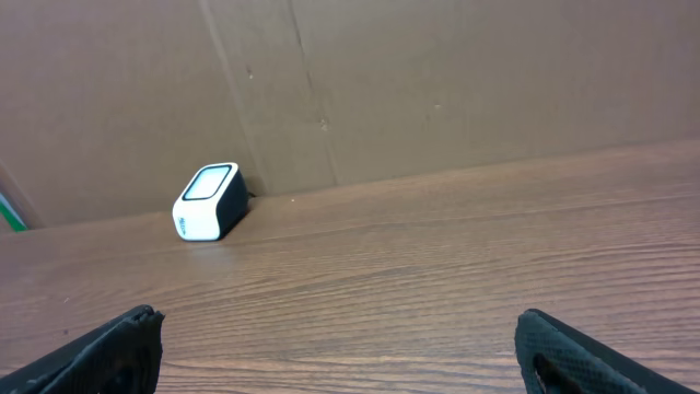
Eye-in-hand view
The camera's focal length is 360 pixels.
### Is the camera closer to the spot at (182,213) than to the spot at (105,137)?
yes

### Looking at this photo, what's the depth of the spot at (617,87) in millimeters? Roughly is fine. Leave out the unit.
505

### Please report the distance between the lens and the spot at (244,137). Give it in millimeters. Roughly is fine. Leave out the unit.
651

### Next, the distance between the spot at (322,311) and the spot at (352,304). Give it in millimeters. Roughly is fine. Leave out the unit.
33

